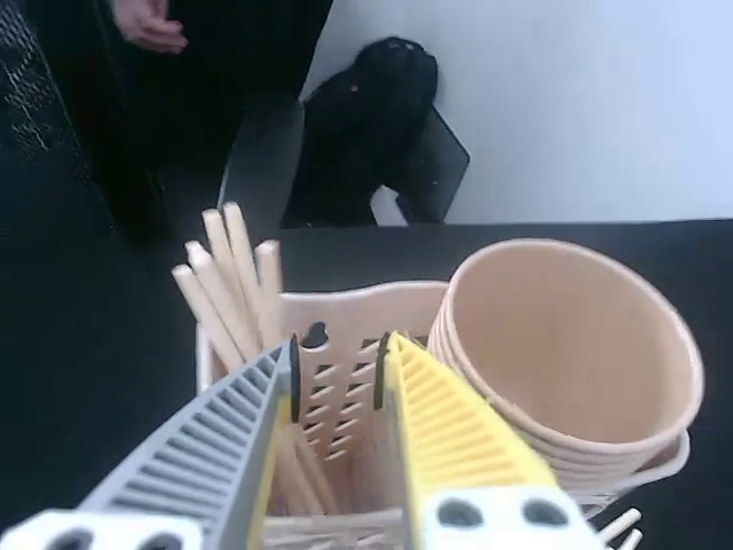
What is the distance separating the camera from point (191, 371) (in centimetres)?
34.8

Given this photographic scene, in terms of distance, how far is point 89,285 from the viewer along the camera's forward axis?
38.5 centimetres

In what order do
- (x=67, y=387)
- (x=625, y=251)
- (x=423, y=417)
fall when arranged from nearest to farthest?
(x=423, y=417) < (x=67, y=387) < (x=625, y=251)

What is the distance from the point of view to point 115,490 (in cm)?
7.8

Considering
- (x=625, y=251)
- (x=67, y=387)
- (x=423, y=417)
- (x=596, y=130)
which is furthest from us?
(x=596, y=130)

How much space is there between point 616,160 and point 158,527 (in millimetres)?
757

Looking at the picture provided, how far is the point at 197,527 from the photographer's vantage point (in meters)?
0.07

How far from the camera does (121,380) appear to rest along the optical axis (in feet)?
1.10

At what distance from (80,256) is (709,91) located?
651mm

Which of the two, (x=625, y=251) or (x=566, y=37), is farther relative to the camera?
(x=566, y=37)

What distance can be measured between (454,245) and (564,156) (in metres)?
0.41

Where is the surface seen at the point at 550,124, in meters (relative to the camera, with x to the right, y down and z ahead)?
(0.301, -0.219, 0.798)

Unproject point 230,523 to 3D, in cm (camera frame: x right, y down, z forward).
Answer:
(-1.8, 3.8, 7.9)

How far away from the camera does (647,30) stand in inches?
24.32

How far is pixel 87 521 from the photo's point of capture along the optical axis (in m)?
0.07

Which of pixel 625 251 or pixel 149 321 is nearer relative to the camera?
pixel 149 321

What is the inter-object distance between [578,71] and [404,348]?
736 mm

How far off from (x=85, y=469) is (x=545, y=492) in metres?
0.30

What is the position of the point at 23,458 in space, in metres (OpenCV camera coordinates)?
(-0.189, 0.109, 0.298)

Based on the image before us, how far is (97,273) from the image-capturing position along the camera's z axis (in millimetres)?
395

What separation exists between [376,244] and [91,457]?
27.1 cm

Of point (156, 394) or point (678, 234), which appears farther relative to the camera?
point (678, 234)

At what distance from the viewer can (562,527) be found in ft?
0.24
